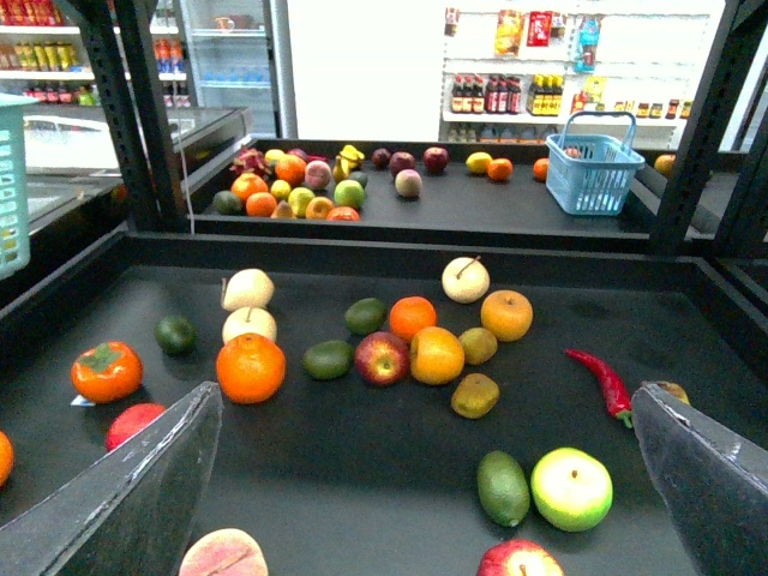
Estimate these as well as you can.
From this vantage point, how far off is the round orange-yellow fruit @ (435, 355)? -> 687 mm
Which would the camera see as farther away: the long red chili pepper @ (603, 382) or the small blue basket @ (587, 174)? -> The small blue basket
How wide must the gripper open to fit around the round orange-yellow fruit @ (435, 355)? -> 81 mm
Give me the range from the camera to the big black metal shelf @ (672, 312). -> 891 mm
